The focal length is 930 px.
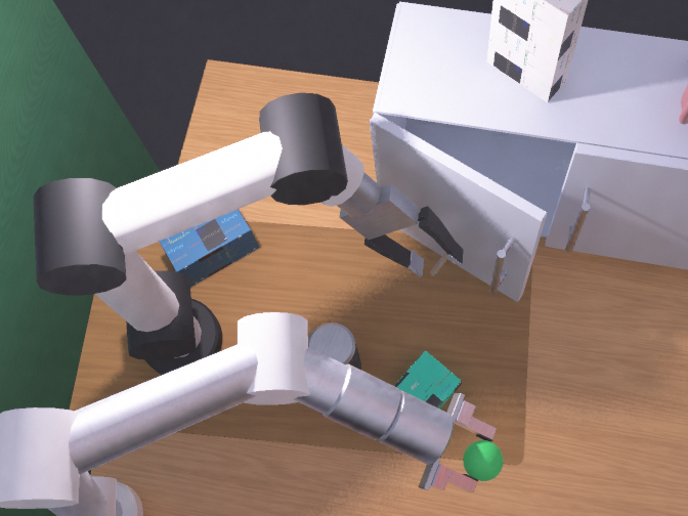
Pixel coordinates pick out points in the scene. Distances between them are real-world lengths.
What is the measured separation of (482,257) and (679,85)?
348mm

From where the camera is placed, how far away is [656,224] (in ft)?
4.063

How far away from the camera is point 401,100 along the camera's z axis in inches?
45.04

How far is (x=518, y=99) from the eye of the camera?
113.1 cm

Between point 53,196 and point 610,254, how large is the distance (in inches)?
31.59

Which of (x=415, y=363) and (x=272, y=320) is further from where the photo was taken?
(x=415, y=363)

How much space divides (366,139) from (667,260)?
498 mm

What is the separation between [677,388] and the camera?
1.307m

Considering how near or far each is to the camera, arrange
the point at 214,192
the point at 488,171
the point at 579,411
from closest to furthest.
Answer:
the point at 214,192 → the point at 579,411 → the point at 488,171

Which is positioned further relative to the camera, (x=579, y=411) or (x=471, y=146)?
(x=471, y=146)

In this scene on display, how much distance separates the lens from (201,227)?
137.3 centimetres

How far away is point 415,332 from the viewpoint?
1367 millimetres

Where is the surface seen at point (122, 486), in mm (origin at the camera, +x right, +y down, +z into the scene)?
(-305, 315, 1294)

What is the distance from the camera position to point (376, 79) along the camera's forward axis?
2279 millimetres

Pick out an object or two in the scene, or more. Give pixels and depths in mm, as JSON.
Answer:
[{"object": "ball", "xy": [482, 460], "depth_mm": 965}, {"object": "box", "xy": [210, 246], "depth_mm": 1362}]

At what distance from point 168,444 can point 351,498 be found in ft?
0.901

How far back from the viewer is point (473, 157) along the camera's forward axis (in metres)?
1.451

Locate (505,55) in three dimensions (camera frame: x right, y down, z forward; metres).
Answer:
(0.193, -0.242, 1.109)
